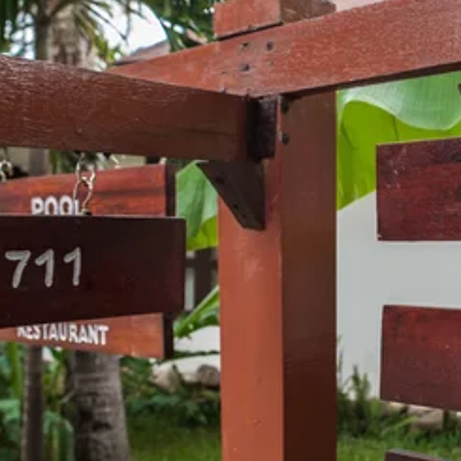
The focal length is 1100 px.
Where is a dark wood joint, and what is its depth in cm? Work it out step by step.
Position in the image: (266, 10)
Edge pixels: (213, 19), (333, 4)
Size in pixels = √((333 − 213)² + (19 − 4)²) = 121 px
True size ≈ 13.2 cm
Distance from the camera = focal length × true size / size in pixels = 1100 × 13.2 / 121 = 120.0 cm
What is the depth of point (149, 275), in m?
1.19
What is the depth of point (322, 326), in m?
1.26
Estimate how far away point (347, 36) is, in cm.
113.8
